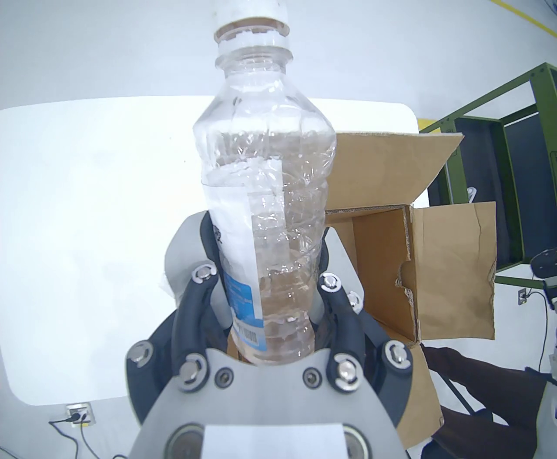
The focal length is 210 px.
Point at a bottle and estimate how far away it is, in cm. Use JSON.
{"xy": [266, 145], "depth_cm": 7.5}
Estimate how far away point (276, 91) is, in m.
0.08
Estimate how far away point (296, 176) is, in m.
0.08
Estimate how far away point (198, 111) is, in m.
0.43
